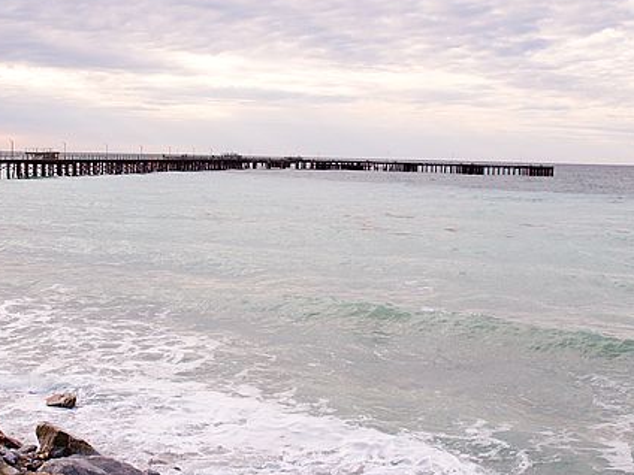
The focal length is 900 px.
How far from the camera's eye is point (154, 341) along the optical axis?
1620 centimetres

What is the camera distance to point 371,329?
1841 centimetres

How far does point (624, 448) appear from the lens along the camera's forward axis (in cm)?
1160

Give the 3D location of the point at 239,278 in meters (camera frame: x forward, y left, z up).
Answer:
(24.76, 2.14, -1.15)

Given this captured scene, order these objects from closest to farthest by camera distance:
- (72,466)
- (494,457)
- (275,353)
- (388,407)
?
(72,466)
(494,457)
(388,407)
(275,353)

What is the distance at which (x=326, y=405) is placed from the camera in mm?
12701

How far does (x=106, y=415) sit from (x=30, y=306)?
8.32 m

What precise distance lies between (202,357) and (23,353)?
3061mm

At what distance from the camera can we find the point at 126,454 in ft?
33.0

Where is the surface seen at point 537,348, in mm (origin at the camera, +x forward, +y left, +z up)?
(17092, -3960, -2054)

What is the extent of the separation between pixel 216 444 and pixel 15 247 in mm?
21912

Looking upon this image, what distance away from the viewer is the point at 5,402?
462 inches

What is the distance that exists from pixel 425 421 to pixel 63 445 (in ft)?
16.5

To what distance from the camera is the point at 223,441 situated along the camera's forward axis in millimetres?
10885

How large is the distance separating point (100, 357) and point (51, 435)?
520 cm

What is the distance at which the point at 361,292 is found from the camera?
23.0 metres

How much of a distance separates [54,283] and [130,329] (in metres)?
6.37

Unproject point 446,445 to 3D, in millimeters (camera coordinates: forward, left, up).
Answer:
(11199, -1549, -2551)

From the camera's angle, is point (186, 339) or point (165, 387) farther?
point (186, 339)

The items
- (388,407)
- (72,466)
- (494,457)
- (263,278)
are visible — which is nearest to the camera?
(72,466)

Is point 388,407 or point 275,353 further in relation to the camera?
point 275,353

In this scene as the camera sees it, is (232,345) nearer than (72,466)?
No

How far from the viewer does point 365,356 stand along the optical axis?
1600 cm
